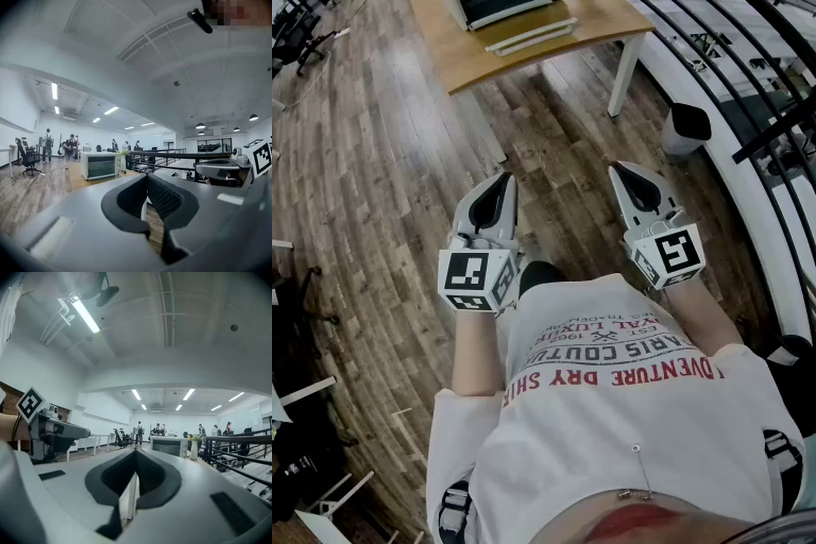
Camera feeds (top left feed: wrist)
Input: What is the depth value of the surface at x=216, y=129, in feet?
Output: 15.3 feet.
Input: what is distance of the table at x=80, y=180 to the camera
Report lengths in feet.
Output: 2.3 feet.
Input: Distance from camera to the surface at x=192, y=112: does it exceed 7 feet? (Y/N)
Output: Y.
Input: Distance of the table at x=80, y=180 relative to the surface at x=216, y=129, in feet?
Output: 27.3 feet.
